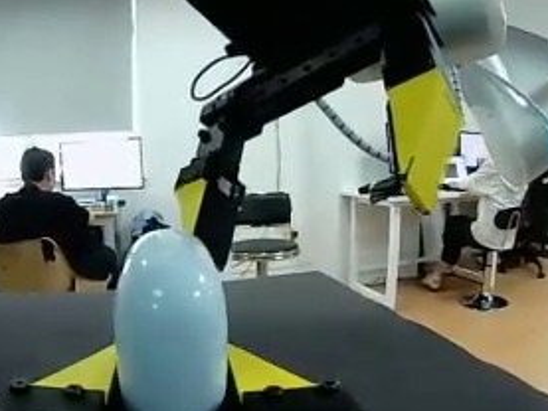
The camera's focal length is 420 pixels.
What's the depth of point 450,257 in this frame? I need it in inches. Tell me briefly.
Looking through the camera, point 450,257 is about 109.6in away.
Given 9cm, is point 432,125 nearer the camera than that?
nope
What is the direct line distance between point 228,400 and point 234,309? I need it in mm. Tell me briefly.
Going straight from point 228,400 to point 234,309 covers 489mm.
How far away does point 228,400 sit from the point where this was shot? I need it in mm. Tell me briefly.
The camera sees point 228,400 at a depth of 95mm.
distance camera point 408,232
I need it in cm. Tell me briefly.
The estimated depth of point 408,232 from the camera is 323.2cm.
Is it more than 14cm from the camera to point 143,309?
nope
